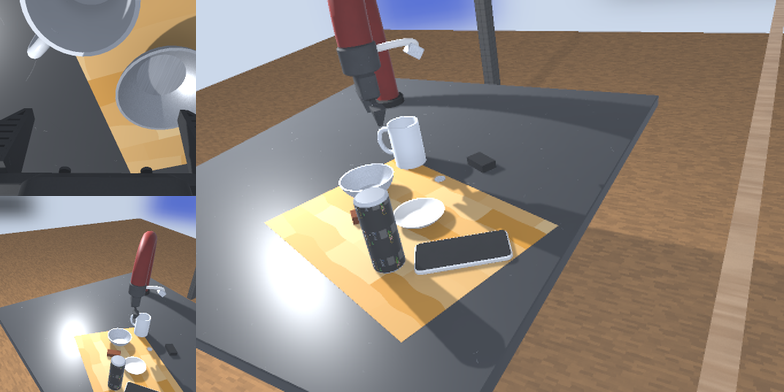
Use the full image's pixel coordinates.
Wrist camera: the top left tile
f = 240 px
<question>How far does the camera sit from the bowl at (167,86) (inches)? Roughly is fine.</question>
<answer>11 in.</answer>
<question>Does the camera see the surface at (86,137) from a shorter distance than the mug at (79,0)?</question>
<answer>No.</answer>
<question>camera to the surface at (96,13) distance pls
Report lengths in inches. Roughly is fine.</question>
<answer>8 in.</answer>
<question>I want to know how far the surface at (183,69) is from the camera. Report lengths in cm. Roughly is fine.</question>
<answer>27 cm.</answer>
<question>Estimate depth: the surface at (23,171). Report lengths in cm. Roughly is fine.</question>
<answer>41 cm.</answer>
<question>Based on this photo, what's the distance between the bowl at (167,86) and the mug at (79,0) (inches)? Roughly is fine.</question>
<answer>6 in.</answer>
